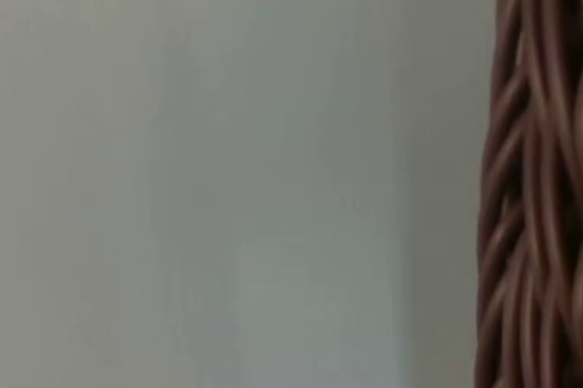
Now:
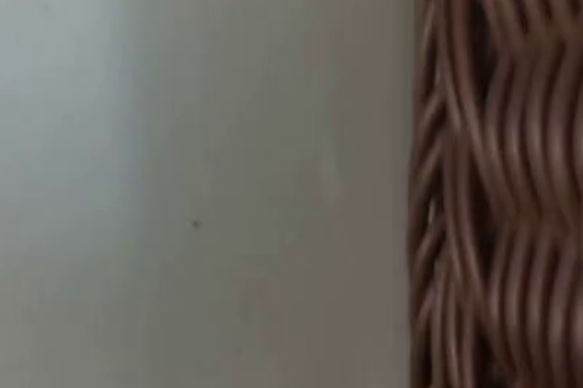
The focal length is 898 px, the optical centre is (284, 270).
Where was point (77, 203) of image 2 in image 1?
[354, 153]
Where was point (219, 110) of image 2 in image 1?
[415, 116]
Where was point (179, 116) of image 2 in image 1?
[398, 118]
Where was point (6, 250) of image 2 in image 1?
[325, 171]
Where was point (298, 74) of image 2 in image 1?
[453, 100]
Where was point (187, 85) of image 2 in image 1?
[402, 104]
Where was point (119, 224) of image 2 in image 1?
[370, 164]
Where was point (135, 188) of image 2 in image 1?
[378, 149]
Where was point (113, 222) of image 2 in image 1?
[368, 163]
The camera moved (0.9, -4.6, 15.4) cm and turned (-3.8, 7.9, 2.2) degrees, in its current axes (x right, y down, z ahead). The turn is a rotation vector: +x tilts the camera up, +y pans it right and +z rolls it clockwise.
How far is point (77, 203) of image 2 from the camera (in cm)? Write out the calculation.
Same point in image 1: (354, 153)
Lens distortion: small
With the camera's turn undone = (354, 153) rotated by (3.8, -7.9, -2.2) degrees = (224, 92)
Disparity in x = 224 − 77 = 147 px
Pixels from centre = 224 − 284 = -60 px
Depth = (focal length × move right − pixels from centre × move ahead) / disparity = (898 × 0.9 − (-60) × 15.4) / 147 = (808.2 − (-924)) / 147 = 1732.2 / 147 = 11.8 cm
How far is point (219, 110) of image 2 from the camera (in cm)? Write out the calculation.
Same point in image 1: (415, 116)
Lens distortion: small
With the camera's turn undone = (415, 116) rotated by (3.8, -7.9, -2.2) degrees = (284, 53)
Disparity in x = 284 − 219 = 65 px
Pixels from centre = 284 − 284 = 0 px
Depth = (focal length × move right − pixels from centre × move ahead) / disparity = (898 × 0.9 − 0 × 15.4) / 65 = (808.2 − 0) / 65 = 808.2 / 65 = 12.4 cm
